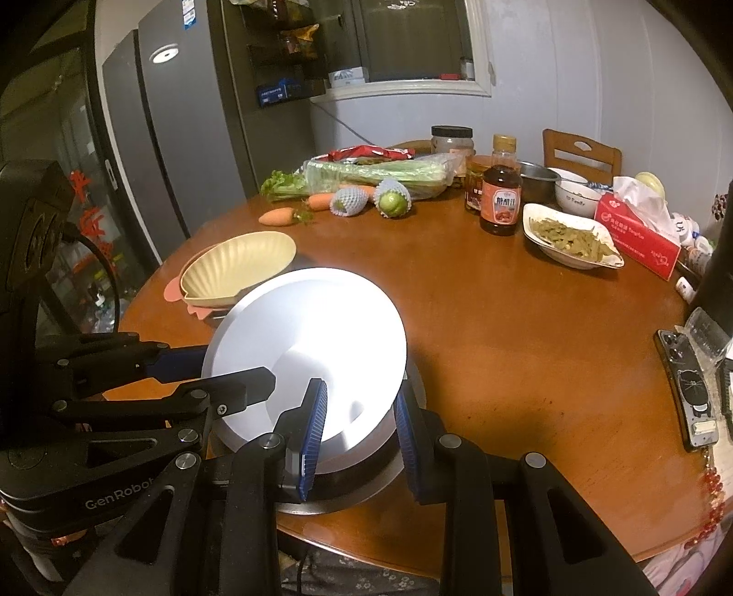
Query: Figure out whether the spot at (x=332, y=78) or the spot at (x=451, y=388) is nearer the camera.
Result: the spot at (x=451, y=388)
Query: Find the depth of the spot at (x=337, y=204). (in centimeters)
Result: 46.5 centimeters
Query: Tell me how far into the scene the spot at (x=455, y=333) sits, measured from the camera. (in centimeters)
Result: 25.5 centimeters
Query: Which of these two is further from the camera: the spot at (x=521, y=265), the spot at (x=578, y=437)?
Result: the spot at (x=521, y=265)
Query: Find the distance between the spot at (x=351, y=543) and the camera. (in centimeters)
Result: 13.5 centimeters
